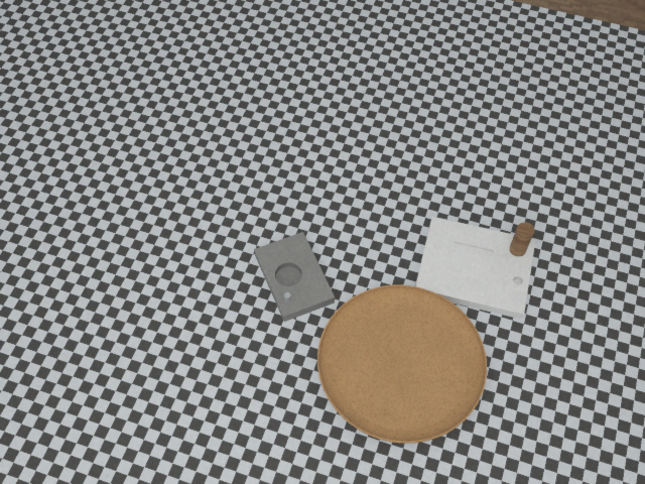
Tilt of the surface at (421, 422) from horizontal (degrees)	1
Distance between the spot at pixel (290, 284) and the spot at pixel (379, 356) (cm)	11
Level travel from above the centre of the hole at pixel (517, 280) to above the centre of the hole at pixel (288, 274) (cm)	22
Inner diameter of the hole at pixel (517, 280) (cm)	1
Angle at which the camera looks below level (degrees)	58
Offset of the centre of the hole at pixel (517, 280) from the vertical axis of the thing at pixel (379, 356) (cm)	14
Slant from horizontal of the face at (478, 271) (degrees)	0
